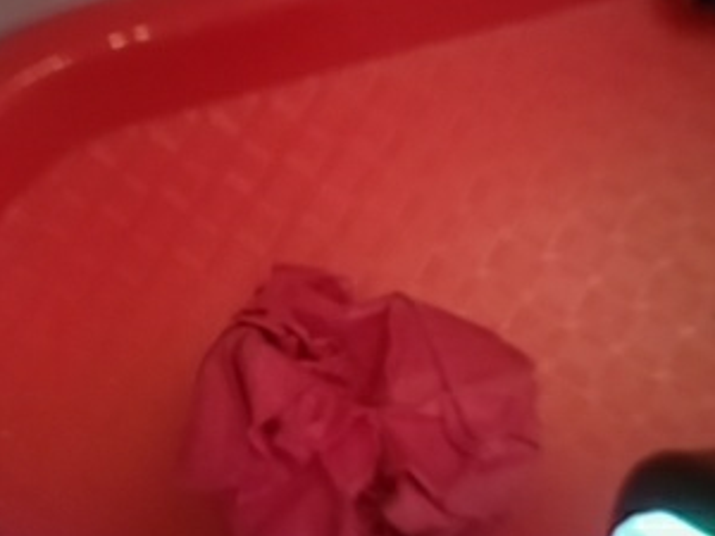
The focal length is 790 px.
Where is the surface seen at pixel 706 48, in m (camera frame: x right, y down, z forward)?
(0.069, -0.043, 0.156)

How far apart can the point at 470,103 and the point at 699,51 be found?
0.046m

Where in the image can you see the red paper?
[358, 444]

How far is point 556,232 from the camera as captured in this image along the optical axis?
155 millimetres

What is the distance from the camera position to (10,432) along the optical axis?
0.510 ft

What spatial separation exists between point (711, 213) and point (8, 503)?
0.150 meters

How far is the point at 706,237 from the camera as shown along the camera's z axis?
0.502ft

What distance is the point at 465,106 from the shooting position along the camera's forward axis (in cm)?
15.8

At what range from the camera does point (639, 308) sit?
6.00 inches

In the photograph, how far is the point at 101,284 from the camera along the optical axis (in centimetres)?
15.8

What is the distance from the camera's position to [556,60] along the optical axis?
158mm

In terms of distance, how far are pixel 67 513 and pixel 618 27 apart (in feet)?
0.479

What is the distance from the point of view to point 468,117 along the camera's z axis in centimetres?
15.8

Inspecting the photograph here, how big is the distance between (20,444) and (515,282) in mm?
104

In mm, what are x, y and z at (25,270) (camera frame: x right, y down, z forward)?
(-69, 1, 159)
